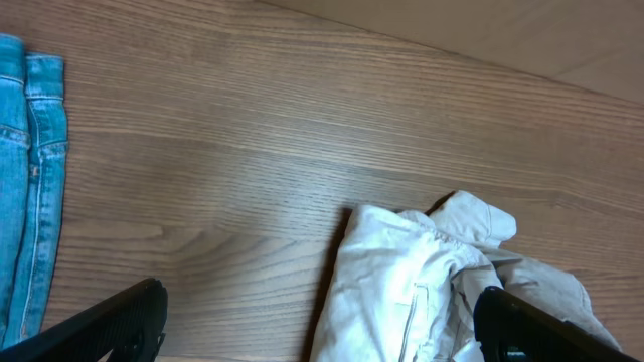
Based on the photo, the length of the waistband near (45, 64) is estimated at 4 centimetres.
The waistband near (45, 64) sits 30 centimetres from the camera.
